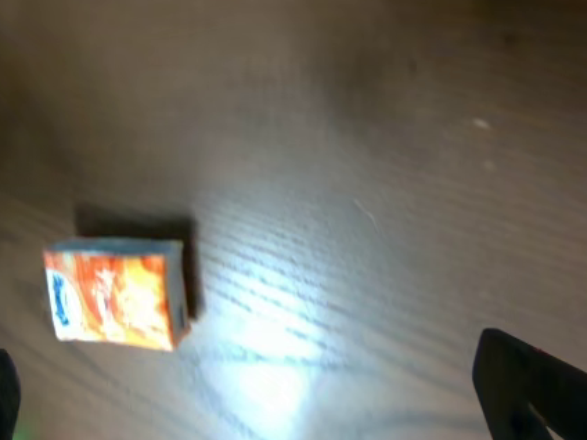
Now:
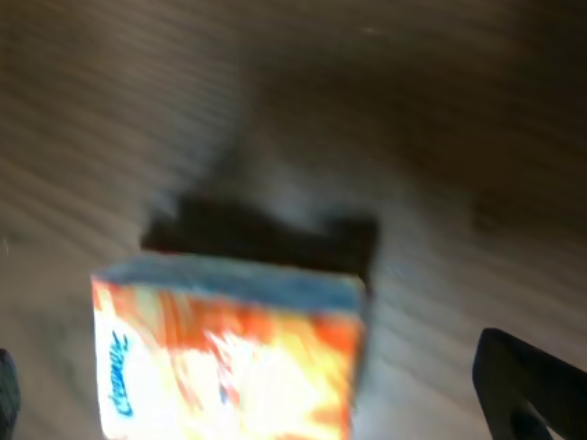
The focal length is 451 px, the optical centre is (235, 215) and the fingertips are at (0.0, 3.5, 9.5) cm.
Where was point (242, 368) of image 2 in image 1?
[113, 288]
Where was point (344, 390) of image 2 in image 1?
[161, 295]
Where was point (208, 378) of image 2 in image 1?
[99, 296]
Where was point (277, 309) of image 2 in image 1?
[127, 256]
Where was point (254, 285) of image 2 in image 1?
[122, 247]
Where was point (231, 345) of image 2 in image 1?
[106, 276]
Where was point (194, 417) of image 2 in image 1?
[96, 319]
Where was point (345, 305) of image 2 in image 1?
[161, 252]
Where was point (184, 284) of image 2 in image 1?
[87, 248]
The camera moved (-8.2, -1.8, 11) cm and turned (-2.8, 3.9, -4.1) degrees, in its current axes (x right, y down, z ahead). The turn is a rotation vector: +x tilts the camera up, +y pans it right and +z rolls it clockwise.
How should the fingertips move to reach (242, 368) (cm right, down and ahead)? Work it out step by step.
In image 1: (113, 288)
Lens distortion: small
Without the rotation = (113, 288) rotated by (2.8, -3.9, 4.1) degrees = (76, 257)
Shift in x = 76 - 242 = -166 px
Pixels from centre = 76 - 235 = -159 px
Depth = (focal length · move right - pixels from centre · move ahead) / shift = (451 · (-8.2) - (-159) · 11) / (-166) = (-3698.2 - (-1749)) / (-166) = -1949.2 / (-166) = 11.7 cm
Right of the camera = (x - centre x) · depth / focal length = (242 - 235) · 11.7 / 451 = 0.2 cm
Down from the camera = (y - centre y) · depth / focal length = (368 - 215) · 11.7 / 451 = 4.0 cm
Offset = (right, down, depth) - fingertips = (0.2, 4.0, 11.7) - (0.0, 3.5, 9.5) = (0.2, 0.5, 2.2) cm
Between the fingers? no
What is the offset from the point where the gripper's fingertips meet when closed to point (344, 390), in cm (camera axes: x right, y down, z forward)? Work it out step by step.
In image 1: (161, 295)
Lens distortion: small
Without the rotation = (161, 295) rotated by (2.8, -3.9, 4.1) degrees = (125, 267)
Shift in x = 125 - 344 = -219 px
Pixels from centre = 125 - 235 = -110 px
Depth = (focal length · move right - pixels from centre · move ahead) / shift = (451 · (-8.2) - (-110) · 11) / (-219) = (-3698.2 - (-1210)) / (-219) = -2488.2 / (-219) = 11.4 cm
Right of the camera = (x - centre x) · depth / focal length = (344 - 235) · 11.4 / 451 = 2.8 cm
Down from the camera = (y - centre y) · depth / focal length = (390 - 215) · 11.4 / 451 = 4.4 cm
Offset = (right, down, depth) - fingertips = (2.8, 4.4, 11.4) - (0.0, 3.5, 9.5) = (2.8, 0.9, 1.9) cm
Between the fingers? maybe
